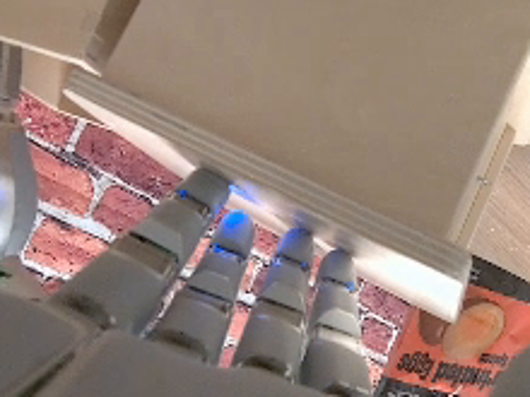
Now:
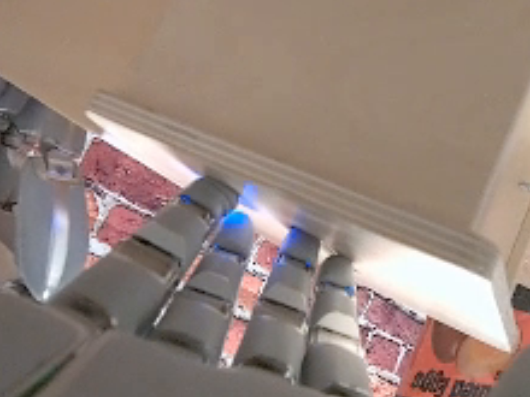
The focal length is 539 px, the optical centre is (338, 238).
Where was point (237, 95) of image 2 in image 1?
[207, 88]
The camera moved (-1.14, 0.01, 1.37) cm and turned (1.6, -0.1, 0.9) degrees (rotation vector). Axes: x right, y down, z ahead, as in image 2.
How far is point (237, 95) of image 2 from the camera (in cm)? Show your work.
Match in image 1: (207, 88)
Lens distortion: small, but non-square pixels can throw off triangulation
Depth by eye ≈ 14.6 cm
